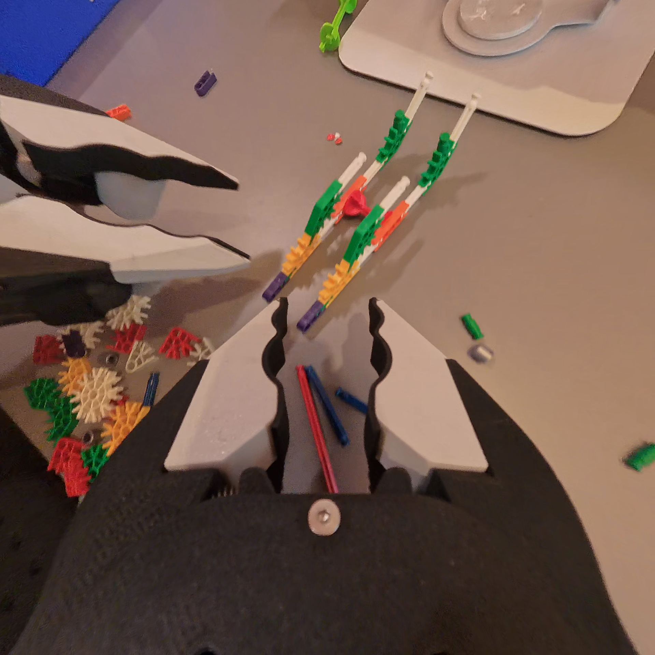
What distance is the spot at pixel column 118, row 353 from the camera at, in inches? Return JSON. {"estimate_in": 8.5}
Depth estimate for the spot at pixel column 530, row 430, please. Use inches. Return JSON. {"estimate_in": 6.4}
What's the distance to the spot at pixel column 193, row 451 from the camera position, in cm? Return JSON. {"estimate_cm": 6.4}
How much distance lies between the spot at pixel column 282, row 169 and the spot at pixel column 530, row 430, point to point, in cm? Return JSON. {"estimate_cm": 26.0}
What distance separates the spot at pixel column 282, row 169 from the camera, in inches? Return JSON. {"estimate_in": 9.1}
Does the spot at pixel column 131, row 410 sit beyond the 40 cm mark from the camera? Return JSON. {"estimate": false}
